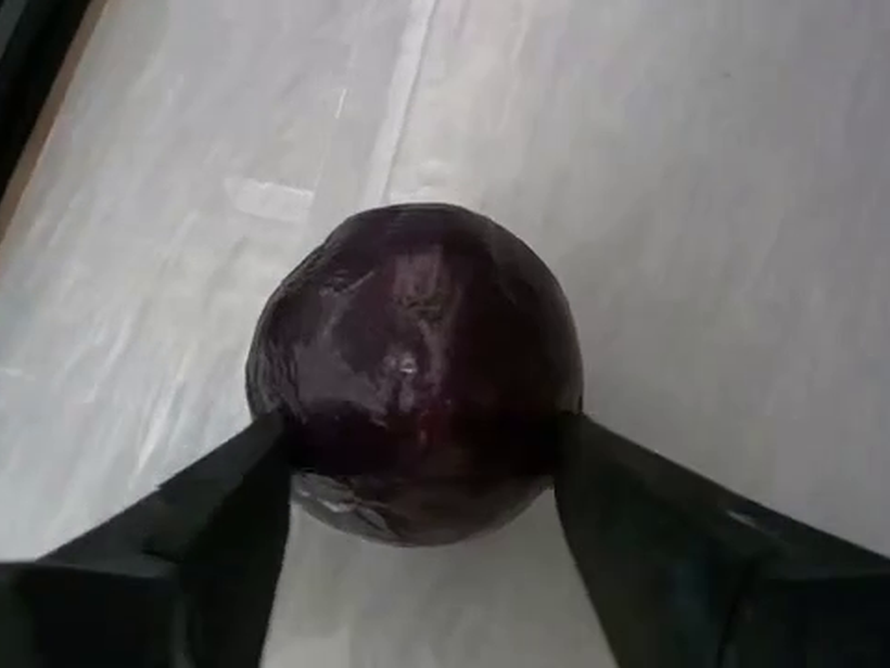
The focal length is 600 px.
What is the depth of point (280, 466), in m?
0.09
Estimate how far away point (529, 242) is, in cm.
15.4
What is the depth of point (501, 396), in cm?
9.9
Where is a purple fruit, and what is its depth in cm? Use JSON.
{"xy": [412, 360], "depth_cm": 9.6}
